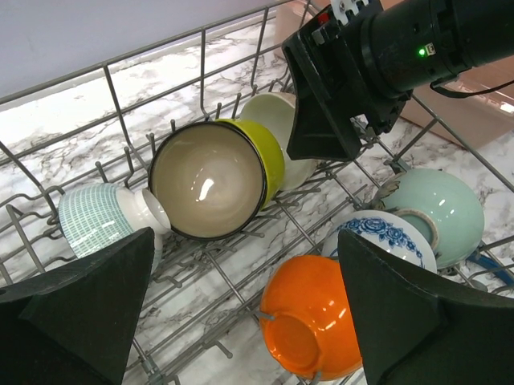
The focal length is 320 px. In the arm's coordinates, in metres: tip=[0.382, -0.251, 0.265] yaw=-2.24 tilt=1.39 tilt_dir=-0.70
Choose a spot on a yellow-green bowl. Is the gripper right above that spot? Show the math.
Yellow-green bowl: at (263, 139)
Where the gripper would land: (218, 316)
Offset right in the image ≈ 0.029 m
Offset up in the image ≈ 0.153 m
Image right, in the arm's axes = (cos(yaw), sin(yaw)) = (cos(-2.24), sin(-2.24)) = (-0.620, -0.784)
Image up, in the arm's axes = (-sin(yaw), cos(yaw)) = (0.784, -0.620)
Move = offset right × image right + offset up × image up = 0.029 × (-0.620, -0.784) + 0.153 × (0.784, -0.620) = (0.102, -0.118) m
New position = tip + move = (0.382, -0.251) + (0.102, -0.118) = (0.484, -0.369) m
Distance to move = √(0.102² + (-0.118)²) = 0.156 m
Lined up (within 0.02 m)? 0.156 ≥ 0.02, so no
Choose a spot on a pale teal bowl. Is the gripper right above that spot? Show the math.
Pale teal bowl: at (432, 200)
Where the gripper would land: (218, 316)
Offset right in the image ≈ 0.207 m
Offset up in the image ≈ 0.098 m
Image right, in the arm's axes = (cos(yaw), sin(yaw)) = (cos(-2.24), sin(-2.24)) = (-0.620, -0.784)
Image up, in the arm's axes = (-sin(yaw), cos(yaw)) = (0.784, -0.620)
Move = offset right × image right + offset up × image up = 0.207 × (-0.620, -0.784) + 0.098 × (0.784, -0.620) = (-0.052, -0.223) m
New position = tip + move = (0.382, -0.251) + (-0.052, -0.223) = (0.330, -0.474) m
Distance to move = √((-0.052)² + (-0.223)²) = 0.229 m
Lined up (within 0.02 m)? 0.229 ≥ 0.02, so no
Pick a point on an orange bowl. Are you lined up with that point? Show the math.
Orange bowl: at (309, 332)
Where the gripper would land: (218, 316)
Offset right in the image ≈ 0.068 m
Offset up in the image ≈ -0.028 m
Image right, in the arm's axes = (cos(yaw), sin(yaw)) = (cos(-2.24), sin(-2.24)) = (-0.620, -0.784)
Image up, in the arm's axes = (-sin(yaw), cos(yaw)) = (0.784, -0.620)
Move = offset right × image right + offset up × image up = 0.068 × (-0.620, -0.784) + (-0.028) × (0.784, -0.620) = (-0.064, -0.036) m
New position = tip + move = (0.382, -0.251) + (-0.064, -0.036) = (0.318, -0.287) m
Distance to move = √((-0.064)² + (-0.036)²) = 0.073 m
Lined up (within 0.02 m)? 0.073 ≥ 0.02, so no
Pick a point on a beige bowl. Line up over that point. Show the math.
Beige bowl: at (207, 176)
Where the gripper would land: (218, 316)
Offset right in the image ≈ -0.025 m
Offset up in the image ≈ 0.137 m
Image right, in the arm's axes = (cos(yaw), sin(yaw)) = (cos(-2.24), sin(-2.24)) = (-0.620, -0.784)
Image up, in the arm's axes = (-sin(yaw), cos(yaw)) = (0.784, -0.620)
Move = offset right × image right + offset up × image up = -0.025 × (-0.620, -0.784) + 0.137 × (0.784, -0.620) = (0.123, -0.065) m
New position = tip + move = (0.382, -0.251) + (0.123, -0.065) = (0.505, -0.316) m
Distance to move = √(0.123² + (-0.065)²) = 0.139 m
Lined up before moving (within 0.02 m)? 0.139 ≥ 0.02, so no
